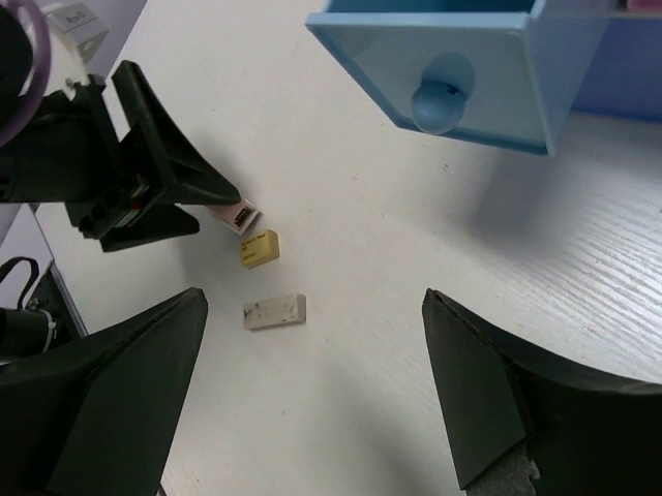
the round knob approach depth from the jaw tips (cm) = 4.9
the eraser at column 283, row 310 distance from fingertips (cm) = 15.6
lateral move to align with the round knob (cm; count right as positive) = +4.3
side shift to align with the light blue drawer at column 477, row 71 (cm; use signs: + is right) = +5.1
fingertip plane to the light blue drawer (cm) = 4.1
